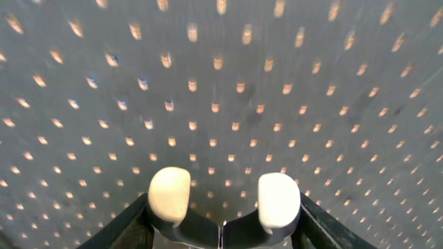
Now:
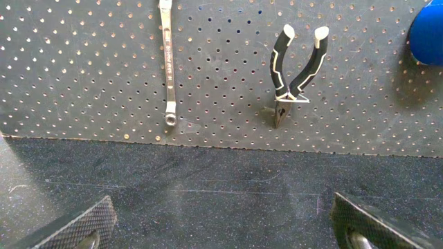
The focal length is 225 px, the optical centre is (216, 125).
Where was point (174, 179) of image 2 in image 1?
out of view
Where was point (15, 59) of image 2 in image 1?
out of view
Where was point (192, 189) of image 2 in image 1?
out of view
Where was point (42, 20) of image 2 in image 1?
out of view
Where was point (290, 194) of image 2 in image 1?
out of view
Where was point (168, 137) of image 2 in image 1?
out of view
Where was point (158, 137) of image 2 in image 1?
out of view
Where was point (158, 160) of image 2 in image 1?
out of view
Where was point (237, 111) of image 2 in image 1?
out of view
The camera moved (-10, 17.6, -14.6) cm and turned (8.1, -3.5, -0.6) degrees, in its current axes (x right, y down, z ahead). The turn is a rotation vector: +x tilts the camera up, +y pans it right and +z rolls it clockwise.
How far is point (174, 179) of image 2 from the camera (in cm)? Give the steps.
In image 1: out of view, so can't triangulate
Estimated depth ≈ 31.6 cm
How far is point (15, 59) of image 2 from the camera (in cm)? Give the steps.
In image 1: out of view, so can't triangulate
Estimated depth ≈ 32.1 cm
